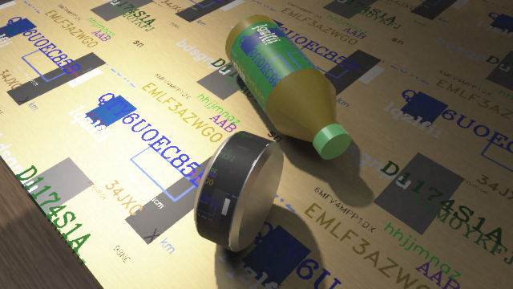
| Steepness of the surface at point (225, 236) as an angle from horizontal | 82 deg |
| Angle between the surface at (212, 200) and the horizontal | 50 deg |
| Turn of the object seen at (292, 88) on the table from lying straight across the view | 65 deg |
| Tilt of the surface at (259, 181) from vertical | 1 deg |
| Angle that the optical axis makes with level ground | 48 deg |
